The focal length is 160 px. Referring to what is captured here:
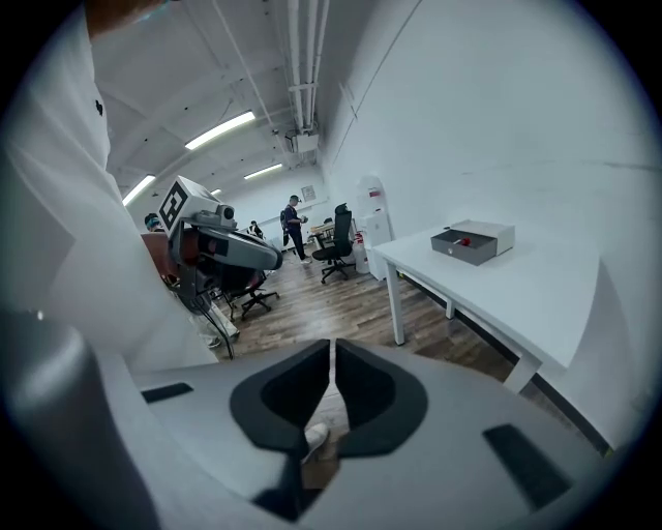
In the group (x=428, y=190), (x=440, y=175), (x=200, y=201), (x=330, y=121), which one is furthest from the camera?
(x=330, y=121)

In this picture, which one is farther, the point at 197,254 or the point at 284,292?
the point at 284,292

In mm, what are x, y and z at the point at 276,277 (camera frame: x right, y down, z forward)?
(-1038, 261, 2879)

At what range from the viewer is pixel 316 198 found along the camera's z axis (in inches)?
162.78

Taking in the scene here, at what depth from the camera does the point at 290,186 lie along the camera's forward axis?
399.1cm

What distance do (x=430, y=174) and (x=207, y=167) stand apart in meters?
4.356

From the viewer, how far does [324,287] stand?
6.607ft

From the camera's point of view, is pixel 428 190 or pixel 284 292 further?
pixel 284 292

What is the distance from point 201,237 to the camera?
0.156m

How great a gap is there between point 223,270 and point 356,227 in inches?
97.04

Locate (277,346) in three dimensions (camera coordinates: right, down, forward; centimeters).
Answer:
(-45.6, 69.9, 120.7)

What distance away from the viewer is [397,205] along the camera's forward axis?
51.00 inches

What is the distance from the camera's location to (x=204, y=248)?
159mm

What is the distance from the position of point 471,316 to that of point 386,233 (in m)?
1.088

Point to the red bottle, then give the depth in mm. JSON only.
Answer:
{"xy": [464, 241], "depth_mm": 425}

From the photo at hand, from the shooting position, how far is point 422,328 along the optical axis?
97.1 centimetres

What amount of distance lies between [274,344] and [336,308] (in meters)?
0.662

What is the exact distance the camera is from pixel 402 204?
1.216 meters
